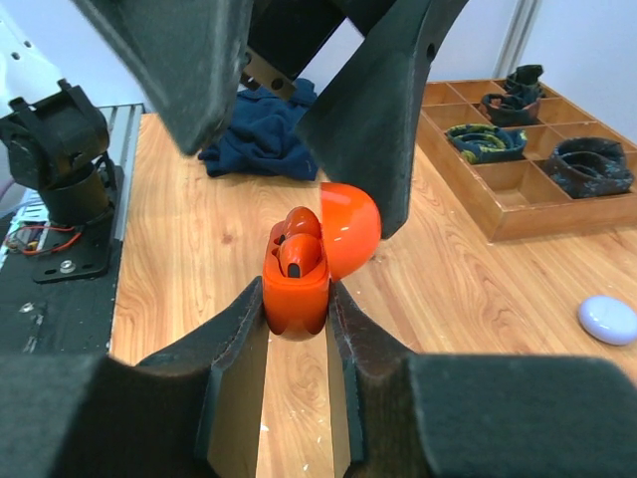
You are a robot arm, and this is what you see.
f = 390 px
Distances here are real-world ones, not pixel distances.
The straight-line distance between point (373, 180) and point (51, 390) is 12 cm.
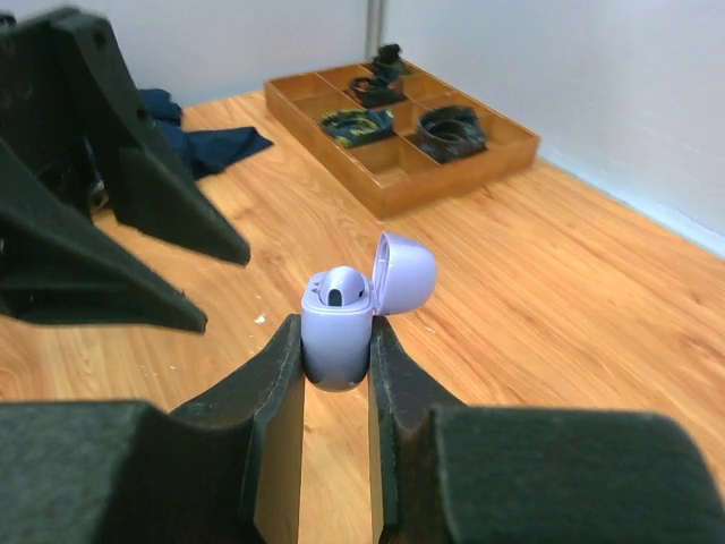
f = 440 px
The straight-line distance between point (555, 394) and point (528, 126) is 47 cm.
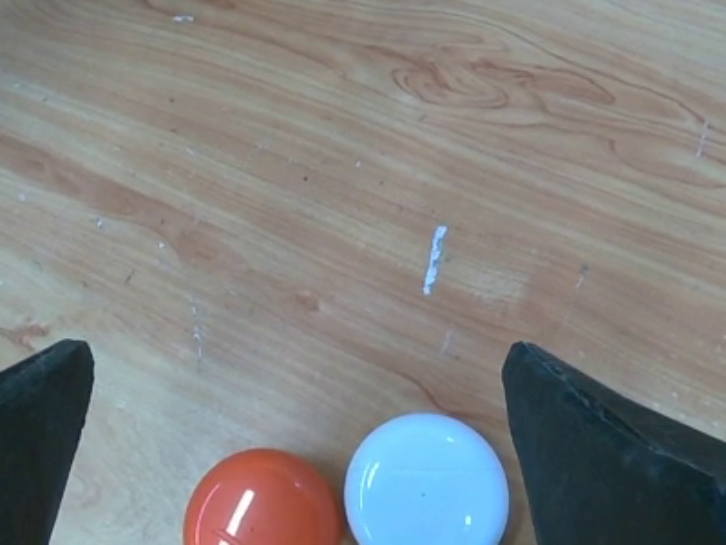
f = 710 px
The straight-line distance between point (22, 24) and point (433, 160) is 20 cm.
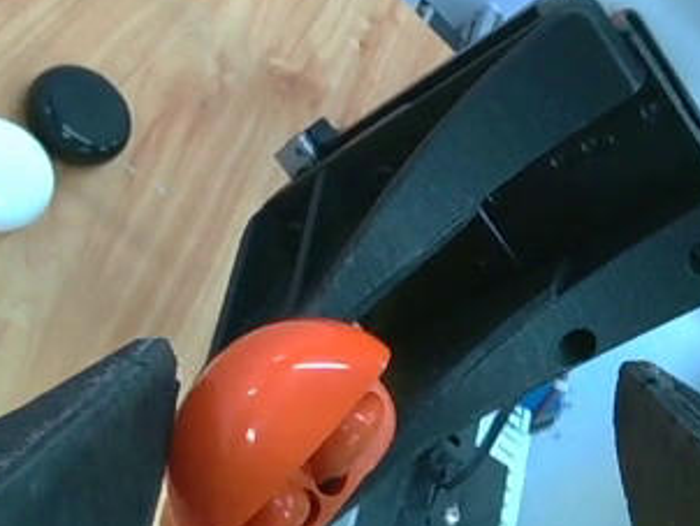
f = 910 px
The straight-line distance between point (397, 501) and point (559, 399) is 18 cm.
